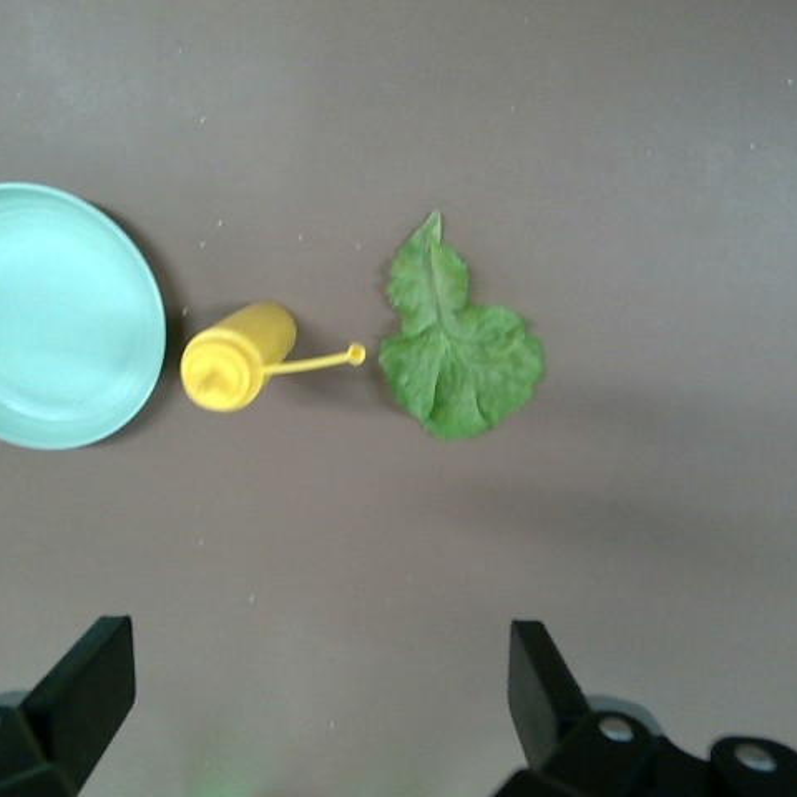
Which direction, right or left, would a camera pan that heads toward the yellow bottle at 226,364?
left
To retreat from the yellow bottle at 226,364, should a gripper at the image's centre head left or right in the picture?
right
